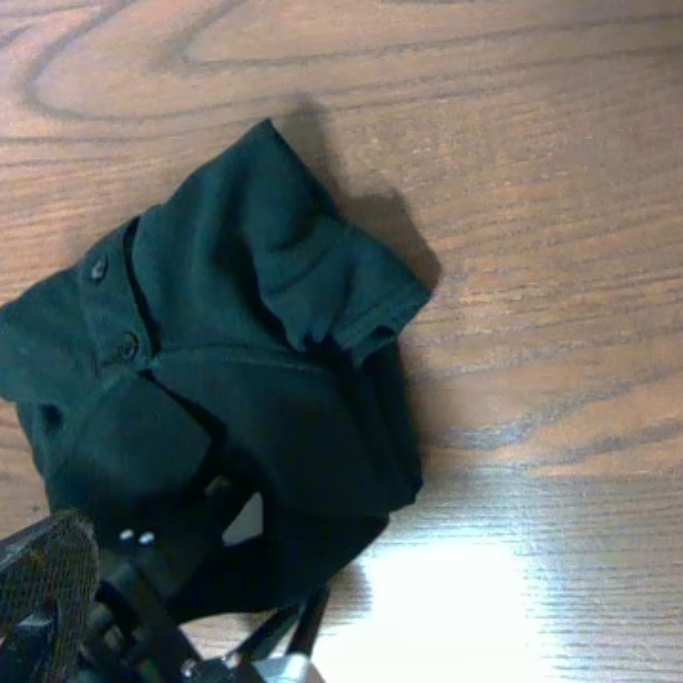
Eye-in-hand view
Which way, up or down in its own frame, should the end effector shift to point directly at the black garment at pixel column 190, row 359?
down
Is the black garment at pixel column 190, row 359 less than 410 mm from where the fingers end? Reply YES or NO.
YES
